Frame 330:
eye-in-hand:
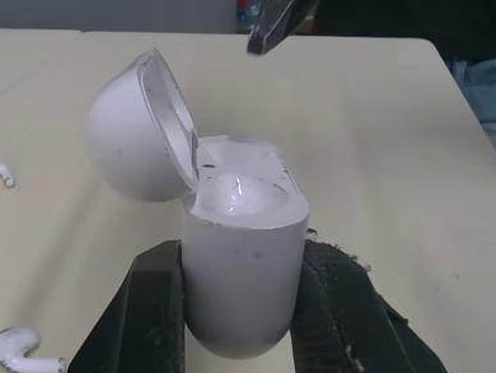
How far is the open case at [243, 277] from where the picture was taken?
7.6 cm
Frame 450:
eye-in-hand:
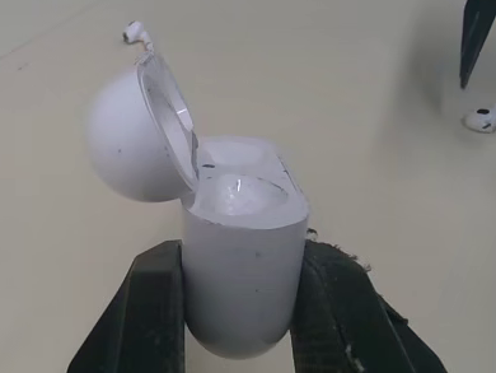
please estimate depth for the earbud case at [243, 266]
7.5 cm
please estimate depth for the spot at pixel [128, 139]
7.0 cm
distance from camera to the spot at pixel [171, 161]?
7.2 cm
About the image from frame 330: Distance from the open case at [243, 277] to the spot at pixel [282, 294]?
0.8 cm
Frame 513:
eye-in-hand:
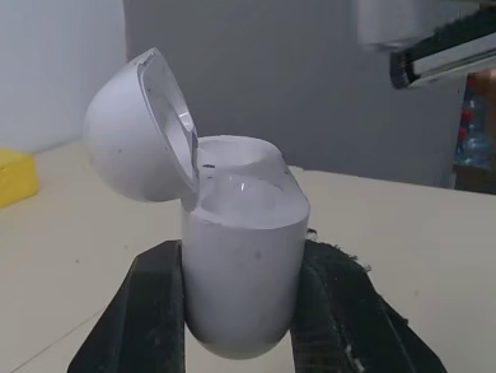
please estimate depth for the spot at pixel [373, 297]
7.5 cm
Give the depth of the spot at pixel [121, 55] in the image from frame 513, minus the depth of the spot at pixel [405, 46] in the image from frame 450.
46.7 cm
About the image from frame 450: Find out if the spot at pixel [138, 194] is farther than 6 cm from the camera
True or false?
true
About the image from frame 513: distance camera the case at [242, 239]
7.5 cm
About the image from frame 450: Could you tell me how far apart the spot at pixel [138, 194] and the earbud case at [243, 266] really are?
2.0 cm
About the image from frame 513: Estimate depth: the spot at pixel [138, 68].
7.3 cm
